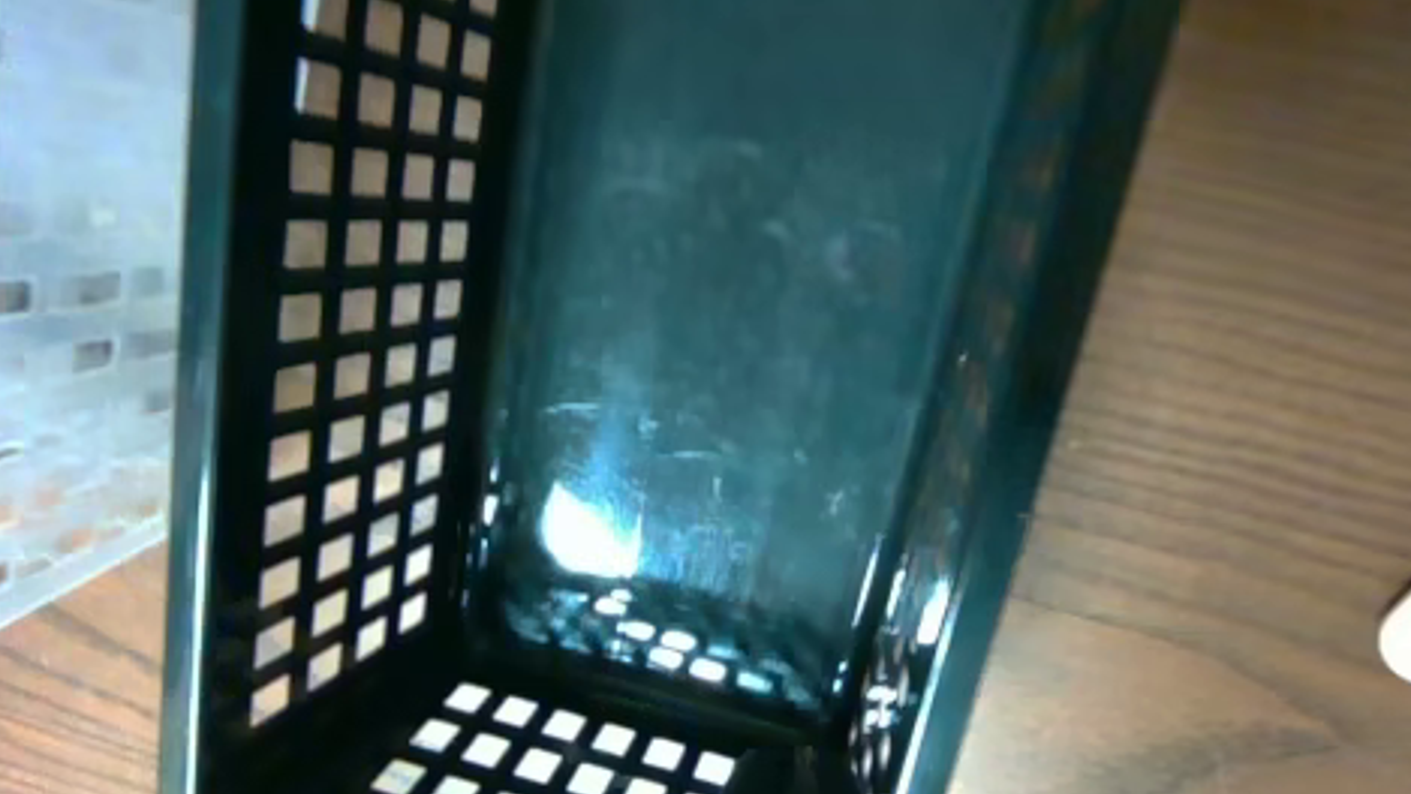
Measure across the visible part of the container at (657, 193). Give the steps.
Actual size: about 13.0 cm
Edges: (179, 440), (1036, 478)
Apparent size = sqrt((1036 - 179)^2 + (478 - 440)^2) = 858 px
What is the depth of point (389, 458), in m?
0.20
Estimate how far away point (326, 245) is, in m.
0.17
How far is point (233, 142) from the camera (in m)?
0.14
